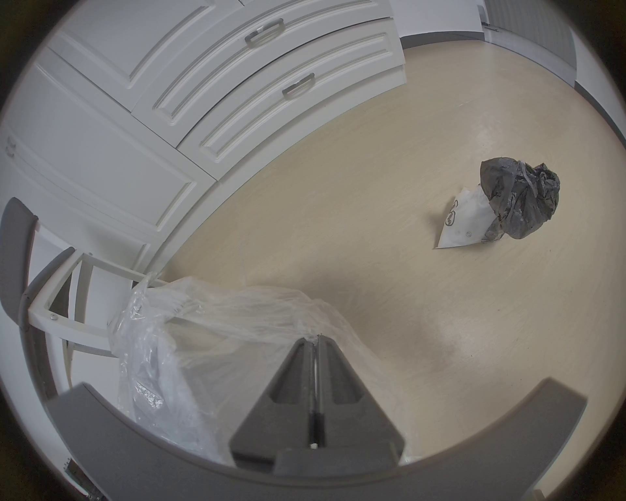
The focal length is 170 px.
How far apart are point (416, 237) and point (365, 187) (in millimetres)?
154

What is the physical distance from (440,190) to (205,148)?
622mm

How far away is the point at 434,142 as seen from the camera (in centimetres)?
29.3

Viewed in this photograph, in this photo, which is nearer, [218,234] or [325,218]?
[325,218]

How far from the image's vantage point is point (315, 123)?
1.602ft

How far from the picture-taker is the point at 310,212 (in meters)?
0.379

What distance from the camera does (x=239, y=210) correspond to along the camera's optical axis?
1.730 feet

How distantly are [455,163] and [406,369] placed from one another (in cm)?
38.7

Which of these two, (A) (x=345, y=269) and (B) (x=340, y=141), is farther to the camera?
(B) (x=340, y=141)

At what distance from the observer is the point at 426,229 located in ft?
0.823

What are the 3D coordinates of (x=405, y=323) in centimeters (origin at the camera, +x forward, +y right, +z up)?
(22.0, 13.7, -10.7)

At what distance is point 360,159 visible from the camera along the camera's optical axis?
0.371 meters

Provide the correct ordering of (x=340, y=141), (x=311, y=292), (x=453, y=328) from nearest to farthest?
1. (x=453, y=328)
2. (x=311, y=292)
3. (x=340, y=141)

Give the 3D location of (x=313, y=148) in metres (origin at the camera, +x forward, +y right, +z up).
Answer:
(0.471, 0.003, 0.315)

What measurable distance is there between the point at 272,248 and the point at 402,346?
1.073ft

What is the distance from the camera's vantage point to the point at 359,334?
0.245m

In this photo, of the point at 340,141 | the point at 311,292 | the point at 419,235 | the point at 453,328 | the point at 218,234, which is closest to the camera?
the point at 453,328

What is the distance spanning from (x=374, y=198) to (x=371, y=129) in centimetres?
24.5

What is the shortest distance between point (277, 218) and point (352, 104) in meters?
0.479

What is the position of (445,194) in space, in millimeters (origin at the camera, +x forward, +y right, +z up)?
(252, 243, 103)

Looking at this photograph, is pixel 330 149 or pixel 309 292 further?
pixel 330 149

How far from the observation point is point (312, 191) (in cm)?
40.1

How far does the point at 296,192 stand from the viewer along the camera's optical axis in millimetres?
427
